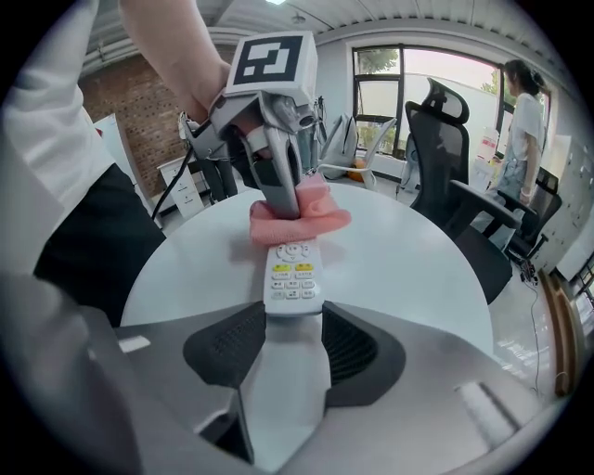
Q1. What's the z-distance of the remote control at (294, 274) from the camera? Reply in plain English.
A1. Along the camera's viewing axis, the remote control at (294, 274) is 4.8 inches out.

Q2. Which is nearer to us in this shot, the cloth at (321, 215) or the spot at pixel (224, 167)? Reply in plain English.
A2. Between the cloth at (321, 215) and the spot at pixel (224, 167), the lens is nearest to the cloth at (321, 215).

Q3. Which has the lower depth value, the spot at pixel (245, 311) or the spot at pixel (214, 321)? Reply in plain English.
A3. Of the spot at pixel (245, 311) and the spot at pixel (214, 321), the shallower in depth is the spot at pixel (214, 321).

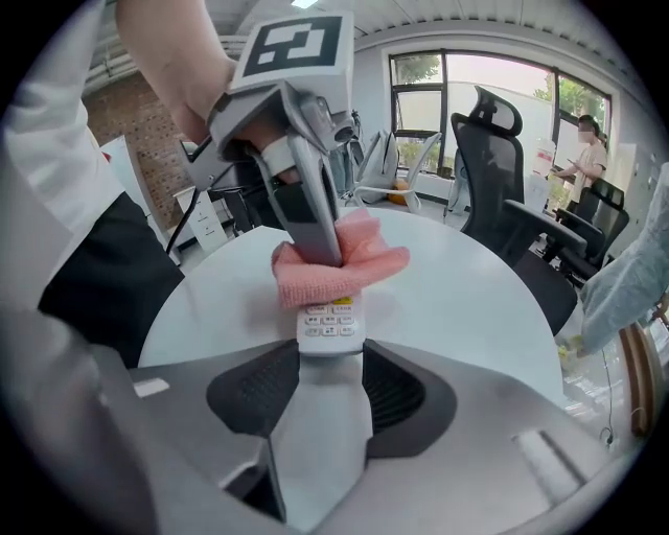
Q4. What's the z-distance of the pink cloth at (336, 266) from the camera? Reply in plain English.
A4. Along the camera's viewing axis, the pink cloth at (336, 266) is 5.1 inches out.

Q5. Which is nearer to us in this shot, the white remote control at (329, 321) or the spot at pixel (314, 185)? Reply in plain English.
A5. Between the white remote control at (329, 321) and the spot at pixel (314, 185), the lens is nearest to the spot at pixel (314, 185).

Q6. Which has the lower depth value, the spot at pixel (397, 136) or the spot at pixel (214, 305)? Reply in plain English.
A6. Of the spot at pixel (397, 136) and the spot at pixel (214, 305), the shallower in depth is the spot at pixel (214, 305).

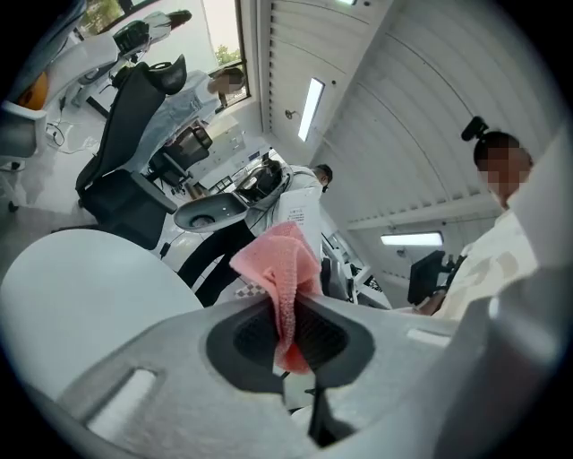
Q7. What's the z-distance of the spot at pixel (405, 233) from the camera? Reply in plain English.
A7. Along the camera's viewing axis, the spot at pixel (405, 233) is 71.6 inches out.

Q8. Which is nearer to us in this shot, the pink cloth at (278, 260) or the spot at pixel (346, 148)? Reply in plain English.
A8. Between the pink cloth at (278, 260) and the spot at pixel (346, 148), the lens is nearest to the pink cloth at (278, 260).

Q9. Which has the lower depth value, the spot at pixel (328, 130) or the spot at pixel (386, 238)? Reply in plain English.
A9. Of the spot at pixel (328, 130) and the spot at pixel (386, 238), the shallower in depth is the spot at pixel (328, 130).

